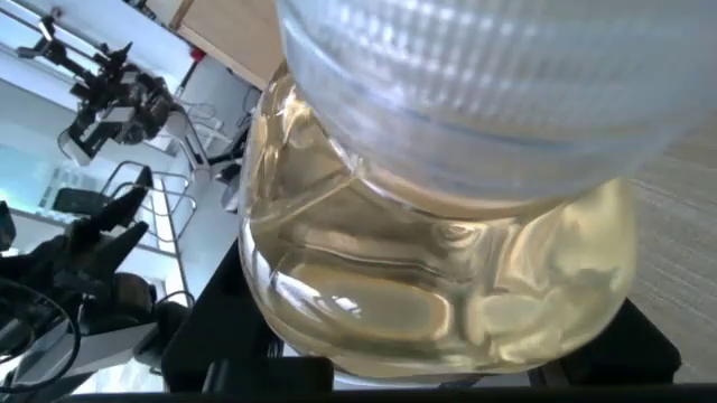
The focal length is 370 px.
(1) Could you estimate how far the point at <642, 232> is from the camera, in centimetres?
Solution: Somewhere near 28.6 centimetres.
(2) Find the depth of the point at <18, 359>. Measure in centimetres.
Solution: Approximately 40.2 centimetres.
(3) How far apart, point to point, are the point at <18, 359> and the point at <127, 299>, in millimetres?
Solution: roughly 118 millimetres
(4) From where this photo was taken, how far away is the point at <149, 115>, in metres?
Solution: I'd estimate 1.909 metres.
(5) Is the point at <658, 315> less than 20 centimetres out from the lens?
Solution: No.
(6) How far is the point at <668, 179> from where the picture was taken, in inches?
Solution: About 11.4 inches.
